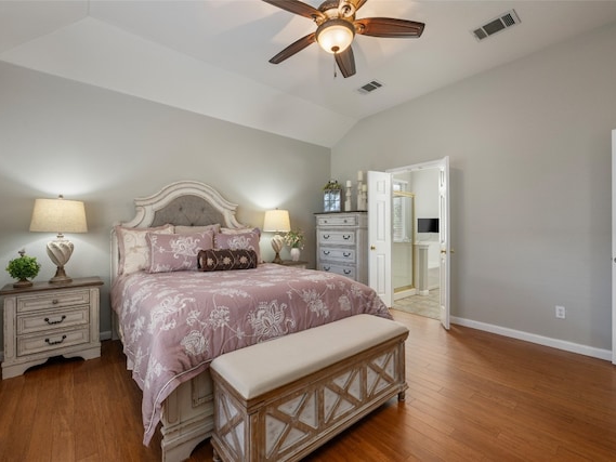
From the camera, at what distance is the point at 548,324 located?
301 centimetres

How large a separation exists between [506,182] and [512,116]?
736 mm

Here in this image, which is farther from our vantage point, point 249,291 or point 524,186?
point 524,186

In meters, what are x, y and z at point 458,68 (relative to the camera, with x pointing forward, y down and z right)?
(3.40, -1.91, 1.77)

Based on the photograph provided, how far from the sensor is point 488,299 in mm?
3434

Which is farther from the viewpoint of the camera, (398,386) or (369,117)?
(369,117)

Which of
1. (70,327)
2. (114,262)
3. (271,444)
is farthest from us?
(114,262)

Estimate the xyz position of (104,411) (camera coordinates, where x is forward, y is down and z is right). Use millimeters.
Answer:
(1896, 1189, -1338)

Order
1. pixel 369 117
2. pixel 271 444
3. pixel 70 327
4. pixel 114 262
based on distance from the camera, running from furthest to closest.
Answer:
1. pixel 369 117
2. pixel 114 262
3. pixel 70 327
4. pixel 271 444

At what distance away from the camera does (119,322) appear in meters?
2.69

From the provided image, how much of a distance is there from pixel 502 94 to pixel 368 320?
3.10 m

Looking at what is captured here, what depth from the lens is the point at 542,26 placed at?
8.87ft

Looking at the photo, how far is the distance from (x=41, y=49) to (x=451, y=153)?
4546mm

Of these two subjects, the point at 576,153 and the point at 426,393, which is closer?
the point at 426,393

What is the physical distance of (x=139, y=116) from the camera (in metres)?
3.39

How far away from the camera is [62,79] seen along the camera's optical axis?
9.62ft

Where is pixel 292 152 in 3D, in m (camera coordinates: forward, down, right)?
(4.90, -1.34, -0.26)

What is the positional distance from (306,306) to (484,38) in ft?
10.2

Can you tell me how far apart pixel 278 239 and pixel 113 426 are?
2899 mm

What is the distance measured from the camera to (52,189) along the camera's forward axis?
113 inches

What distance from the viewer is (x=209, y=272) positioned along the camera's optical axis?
2.86 m

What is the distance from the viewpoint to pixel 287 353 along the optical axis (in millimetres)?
1560

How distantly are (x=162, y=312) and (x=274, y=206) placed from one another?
10.4 feet
